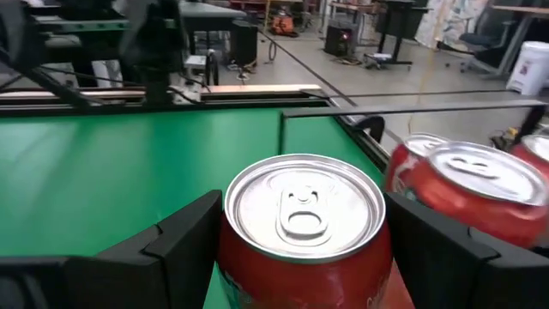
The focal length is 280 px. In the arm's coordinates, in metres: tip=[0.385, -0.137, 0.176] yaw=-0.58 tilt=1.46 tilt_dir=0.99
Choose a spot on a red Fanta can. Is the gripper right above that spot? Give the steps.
Red Fanta can: at (299, 214)
Where the gripper would land: (304, 203)
Error right in the picture ≈ -0.004 m
Error up in the picture ≈ -0.017 m
Picture right, in the arm's axes = (cos(yaw), sin(yaw)) = (cos(-0.58), sin(-0.58)) = (0.836, -0.548)
Picture up, in the arm's axes = (-sin(yaw), cos(yaw)) = (0.548, 0.836)
Move = error right × picture right + error up × picture up = -0.004 × (0.836, -0.548) + (-0.017) × (0.548, 0.836) = (-0.013, -0.012) m
New position = tip + move = (0.385, -0.137) + (-0.013, -0.012) = (0.372, -0.149) m
Distance to move = √((-0.013)² + (-0.012)²) = 0.018 m
Lined up (within 0.02 m)? 0.018 < 0.02, so yes
